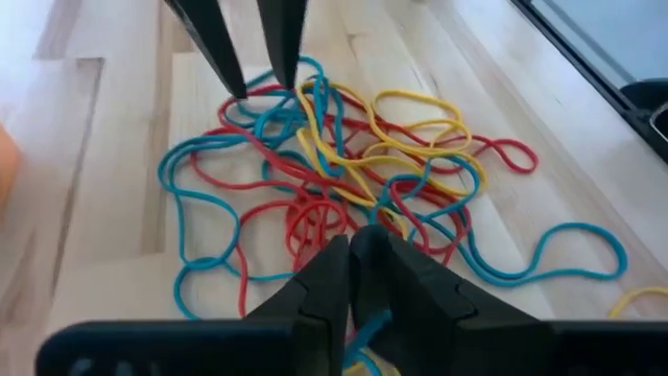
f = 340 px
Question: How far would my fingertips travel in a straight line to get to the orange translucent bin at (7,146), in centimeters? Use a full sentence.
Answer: From the fingertips, the distance to the orange translucent bin at (7,146) comes to 19.4 cm.

